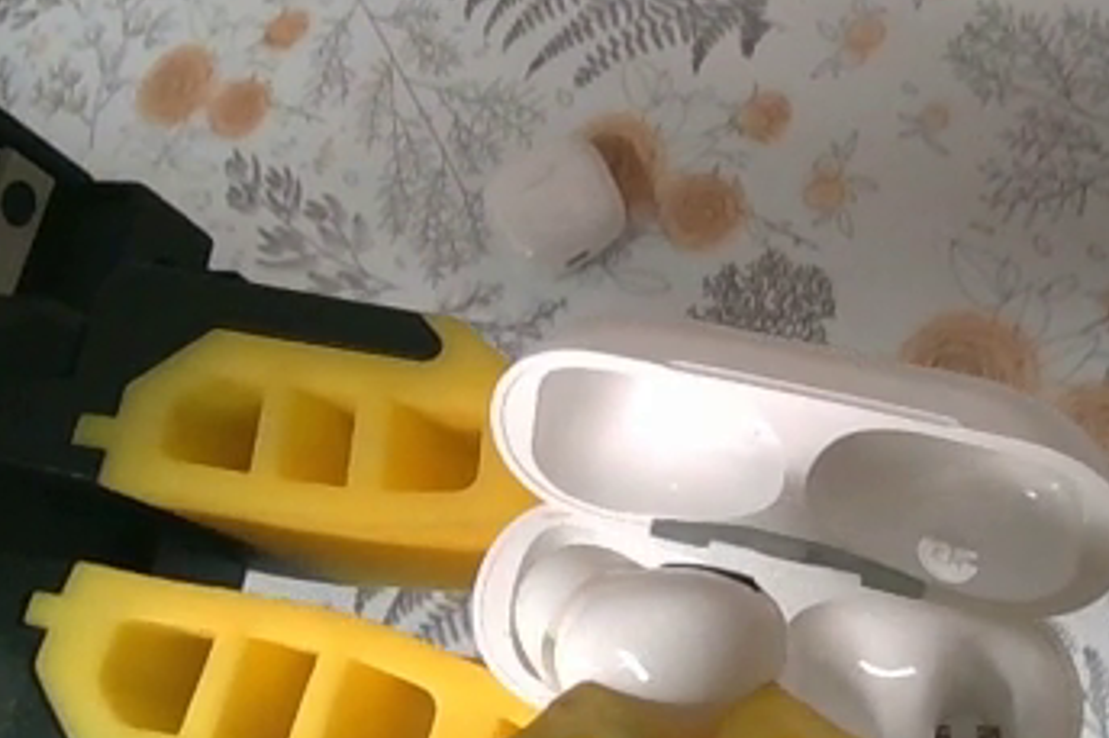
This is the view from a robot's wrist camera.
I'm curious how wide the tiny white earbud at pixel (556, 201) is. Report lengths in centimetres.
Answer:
roughly 4.2 cm
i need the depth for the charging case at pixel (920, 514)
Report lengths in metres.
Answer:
It's about 0.118 m away.
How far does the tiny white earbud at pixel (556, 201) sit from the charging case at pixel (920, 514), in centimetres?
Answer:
Around 31.1 cm.
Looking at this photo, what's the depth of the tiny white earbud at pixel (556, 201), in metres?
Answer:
About 0.419 m.
